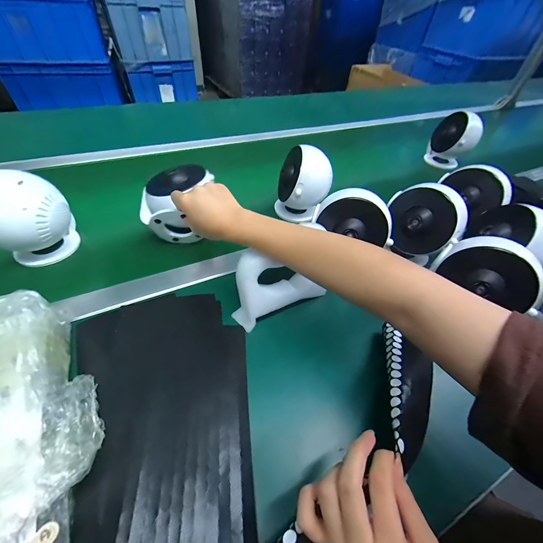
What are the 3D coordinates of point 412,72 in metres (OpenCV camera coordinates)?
(0.909, -1.280, 1.646)

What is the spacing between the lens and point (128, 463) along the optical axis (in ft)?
0.75

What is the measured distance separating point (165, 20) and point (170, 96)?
348 mm

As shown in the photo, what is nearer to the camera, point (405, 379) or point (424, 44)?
point (405, 379)

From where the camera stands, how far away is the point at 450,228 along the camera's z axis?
351mm

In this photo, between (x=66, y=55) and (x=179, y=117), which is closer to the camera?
(x=179, y=117)

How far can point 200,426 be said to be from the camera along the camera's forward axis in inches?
9.95

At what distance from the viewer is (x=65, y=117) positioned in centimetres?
87.5

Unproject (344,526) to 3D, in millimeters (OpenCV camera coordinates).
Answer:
(45, 159, 160)

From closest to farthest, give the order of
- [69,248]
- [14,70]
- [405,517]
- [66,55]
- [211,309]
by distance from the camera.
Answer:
[405,517], [211,309], [69,248], [14,70], [66,55]

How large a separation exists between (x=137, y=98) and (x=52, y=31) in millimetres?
426

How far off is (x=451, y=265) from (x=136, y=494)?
0.40 metres

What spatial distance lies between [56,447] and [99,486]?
5.5cm

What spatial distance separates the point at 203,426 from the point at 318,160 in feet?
1.35

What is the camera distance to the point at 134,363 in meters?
0.29

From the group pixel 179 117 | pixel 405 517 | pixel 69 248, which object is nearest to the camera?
pixel 405 517

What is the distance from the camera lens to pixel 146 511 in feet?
0.68

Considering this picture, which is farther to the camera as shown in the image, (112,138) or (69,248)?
(112,138)

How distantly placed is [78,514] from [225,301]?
23.3cm

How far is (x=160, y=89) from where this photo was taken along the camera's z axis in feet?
5.21

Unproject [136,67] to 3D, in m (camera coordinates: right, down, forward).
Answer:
(-0.783, -1.179, 1.482)

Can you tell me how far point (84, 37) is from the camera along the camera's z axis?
52.49 inches

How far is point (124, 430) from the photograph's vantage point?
0.25 metres
